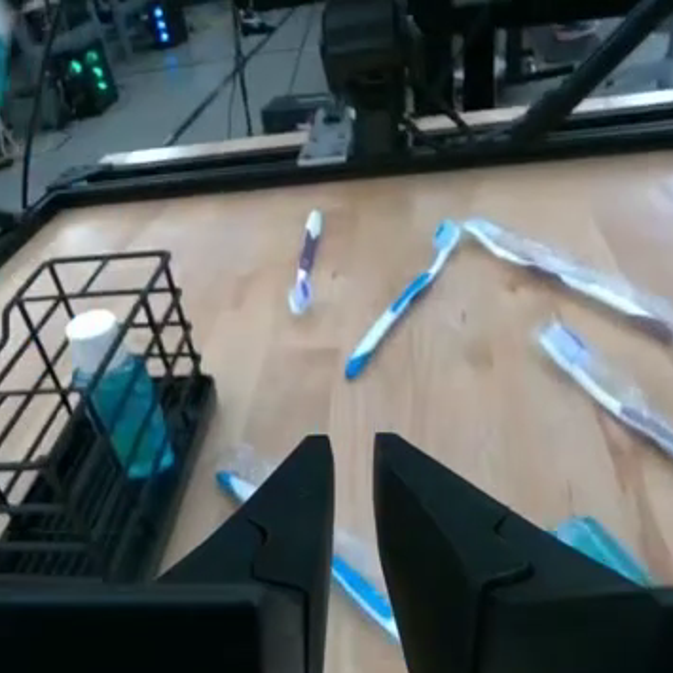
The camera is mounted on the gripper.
If this photo were mirrored horizontally, which would appear on the right, the white cap at (91, 330) or the blue toothbrush at (446, 236)?
the white cap

If this photo were mirrored horizontally, which would appear on the right, the blue toothbrush at (446, 236) or the white cap at (91, 330)?
the white cap

If a photographer sorted just the blue toothbrush at (446, 236) and the white cap at (91, 330) into near and far layers, would the blue toothbrush at (446, 236) go in the background or the foreground?
the background

